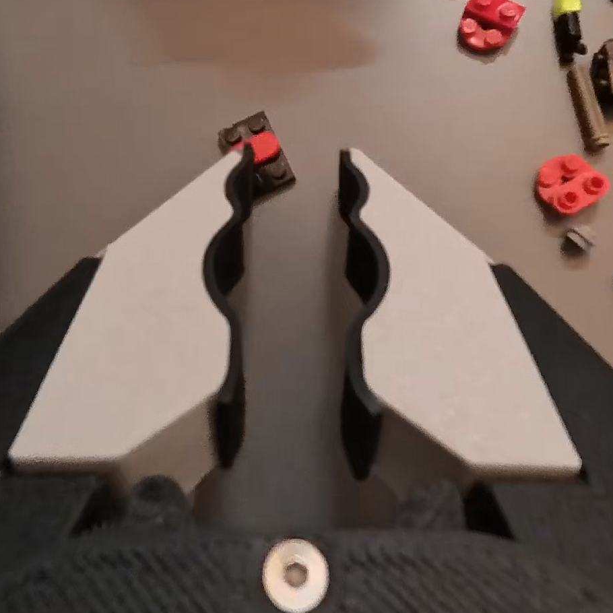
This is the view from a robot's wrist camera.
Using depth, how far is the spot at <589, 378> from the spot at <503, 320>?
1.4 centimeters

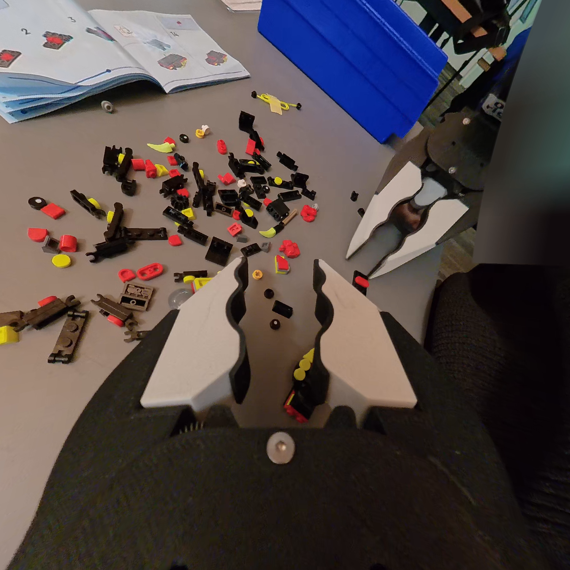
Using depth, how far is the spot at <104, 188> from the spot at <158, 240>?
5.3 centimeters

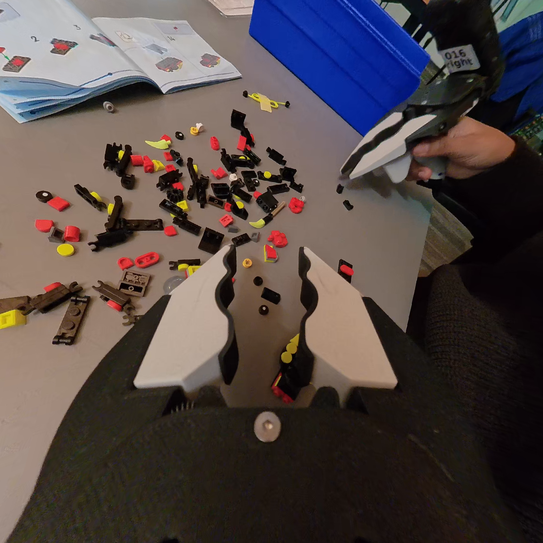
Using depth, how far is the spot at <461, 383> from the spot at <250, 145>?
31.2 centimeters

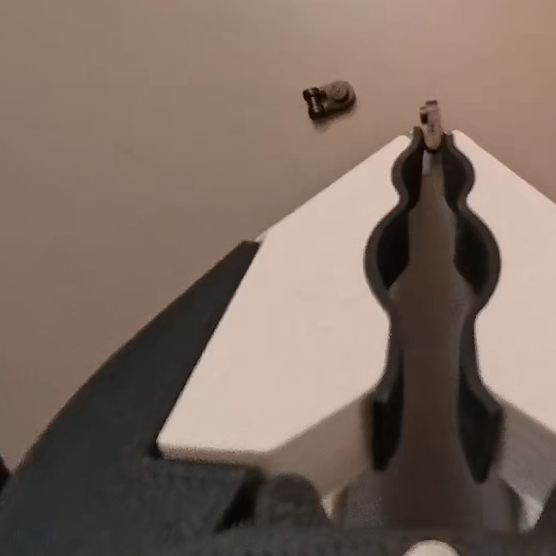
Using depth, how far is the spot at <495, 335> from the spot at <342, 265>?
2.7 centimeters

